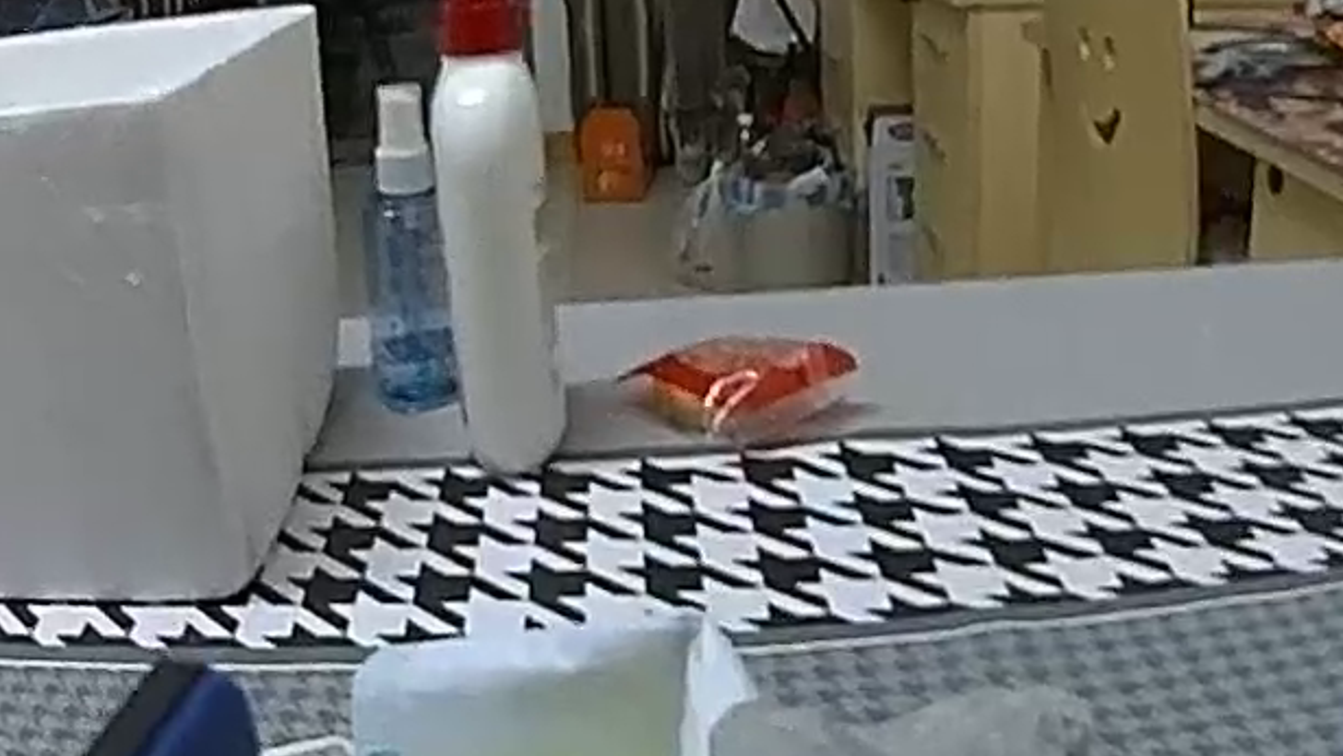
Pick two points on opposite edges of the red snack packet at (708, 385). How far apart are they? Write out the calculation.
Physical size ≈ 8.4 cm
Endpoints: (627, 385), (844, 385)
Size in pixels = 844 − 627 = 217 px
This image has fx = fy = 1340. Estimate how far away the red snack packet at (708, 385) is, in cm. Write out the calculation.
Depth = focal length × physical size ÷ size in pixels = 1340 × 8.4 ÷ 217 = 51.9 cm
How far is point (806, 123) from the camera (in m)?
3.11
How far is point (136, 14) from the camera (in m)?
3.56
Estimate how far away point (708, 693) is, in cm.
25.2
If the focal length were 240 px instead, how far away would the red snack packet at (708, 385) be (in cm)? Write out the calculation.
Depth = focal length × physical size ÷ size in pixels = 240 × 8.4 ÷ 217 = 9.3 cm
